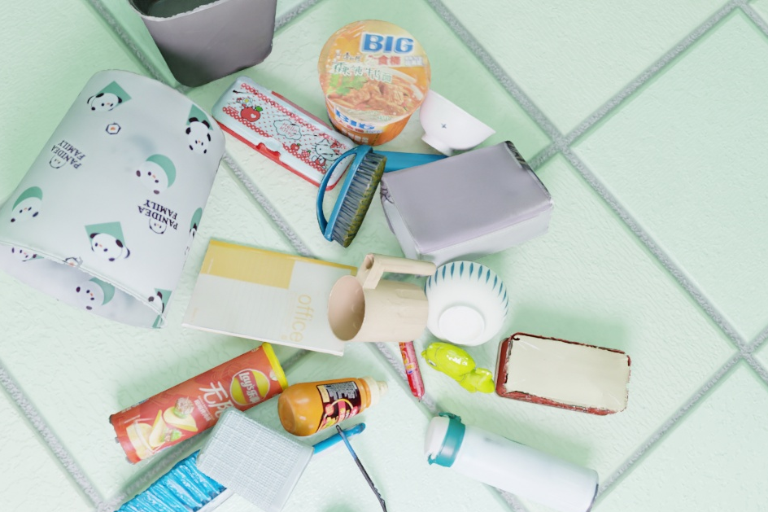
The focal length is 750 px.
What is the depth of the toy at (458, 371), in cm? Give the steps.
Opposite edges: (427, 346), (494, 389)
Real size ≈ 10.5 cm
Size in the image = sqrt((494 - 427)^2 + (389 - 346)^2) = 80 px
Distance from the camera = focal length * real size / size in the image = 750 * 10.5 / 80 = 98.4 cm
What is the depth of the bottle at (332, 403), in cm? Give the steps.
Opposite edges: (277, 403), (387, 391)
Real size ≈ 14.0 cm
Size in the image = sqrt((387 - 277)^2 + (403 - 391)^2) = 111 px
Distance from the camera = focal length * real size / size in the image = 750 * 14.0 / 111 = 94.6 cm
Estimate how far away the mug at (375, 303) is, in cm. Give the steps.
Opposite edges: (327, 304), (428, 304)
Real size ≈ 12.7 cm
Size in the image = 428 - 327 = 101 px
Distance from the camera = focal length * real size / size in the image = 750 * 12.7 / 101 = 94.3 cm
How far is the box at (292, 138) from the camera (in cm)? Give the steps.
Opposite edges: (223, 93), (333, 162)
Real size ≈ 18.1 cm
Size in the image = sqrt((333 - 223)^2 + (162 - 93)^2) = 130 px
Distance from the camera = focal length * real size / size in the image = 750 * 18.1 / 130 = 104.4 cm
